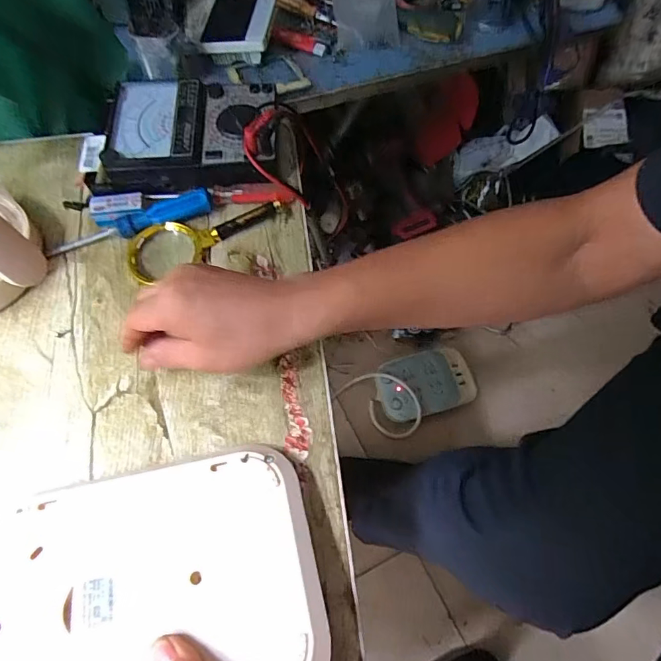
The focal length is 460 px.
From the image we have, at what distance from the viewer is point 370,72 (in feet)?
1.874

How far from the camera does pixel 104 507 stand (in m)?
0.319

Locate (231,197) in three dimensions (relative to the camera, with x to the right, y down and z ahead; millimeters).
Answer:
(-98, -131, 458)

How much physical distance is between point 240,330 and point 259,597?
0.172 meters

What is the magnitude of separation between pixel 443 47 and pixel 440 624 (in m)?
0.836

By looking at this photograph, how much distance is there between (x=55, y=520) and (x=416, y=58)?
623mm

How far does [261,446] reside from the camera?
0.356m

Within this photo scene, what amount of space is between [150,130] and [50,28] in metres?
0.142

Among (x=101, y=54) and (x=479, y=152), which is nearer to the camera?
(x=101, y=54)

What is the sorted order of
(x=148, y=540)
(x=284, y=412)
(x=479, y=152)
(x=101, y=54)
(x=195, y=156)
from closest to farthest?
(x=148, y=540), (x=284, y=412), (x=195, y=156), (x=101, y=54), (x=479, y=152)

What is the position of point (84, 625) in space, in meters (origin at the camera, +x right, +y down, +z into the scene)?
(-0.148, 0.178, 0.279)

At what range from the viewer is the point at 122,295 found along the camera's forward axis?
422mm

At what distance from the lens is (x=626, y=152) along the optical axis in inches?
38.44

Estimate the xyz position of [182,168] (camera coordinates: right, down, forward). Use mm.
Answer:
(-141, -154, 442)

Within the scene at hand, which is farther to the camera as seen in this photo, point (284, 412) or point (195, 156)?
point (195, 156)

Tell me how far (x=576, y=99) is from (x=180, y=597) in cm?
101.1

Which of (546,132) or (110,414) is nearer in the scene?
(110,414)

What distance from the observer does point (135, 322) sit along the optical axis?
33.7 cm

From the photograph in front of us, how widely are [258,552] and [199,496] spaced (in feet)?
0.187

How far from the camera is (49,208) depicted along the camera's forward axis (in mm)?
464

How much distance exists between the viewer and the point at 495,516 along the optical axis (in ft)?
1.081

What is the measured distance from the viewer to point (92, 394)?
38.5 centimetres

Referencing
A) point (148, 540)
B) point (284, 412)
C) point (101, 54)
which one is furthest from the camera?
point (101, 54)
